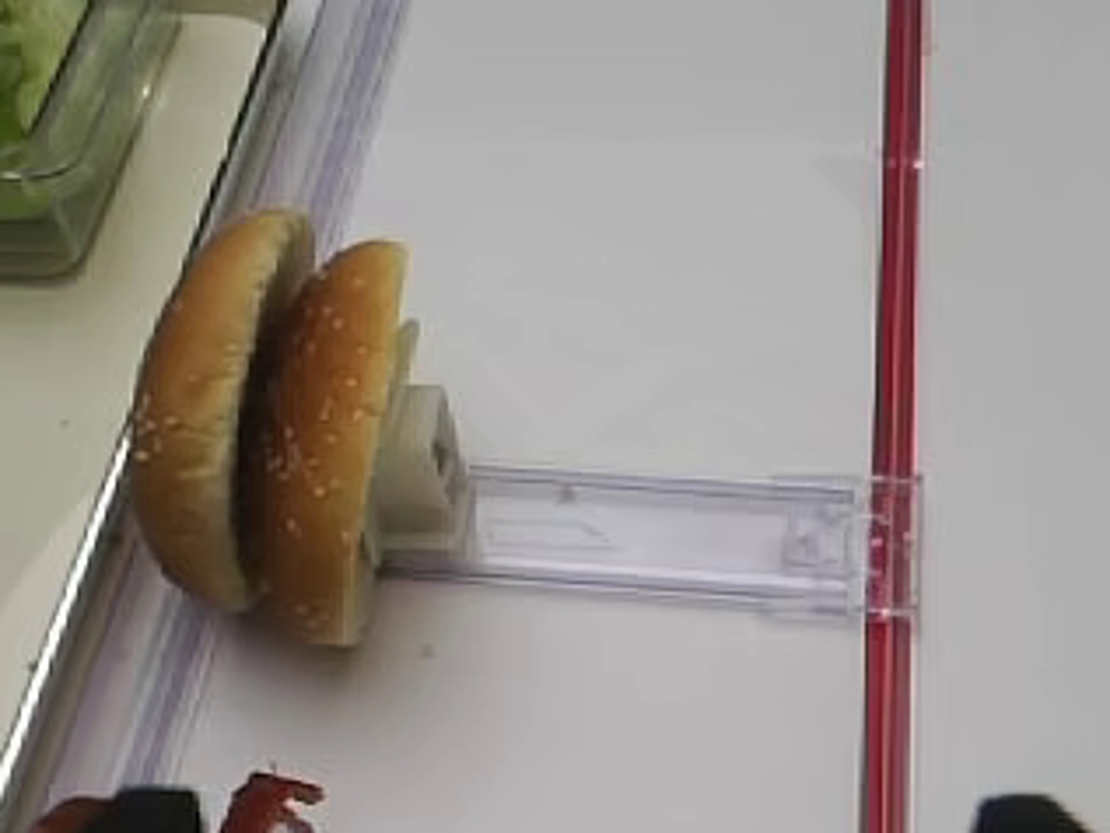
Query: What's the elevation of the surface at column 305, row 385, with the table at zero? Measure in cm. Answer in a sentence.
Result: It's 7.4cm up.
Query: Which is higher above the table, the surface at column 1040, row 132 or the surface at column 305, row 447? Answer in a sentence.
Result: It's the surface at column 305, row 447.
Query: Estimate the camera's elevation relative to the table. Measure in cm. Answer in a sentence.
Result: The camera is at 34.1cm.
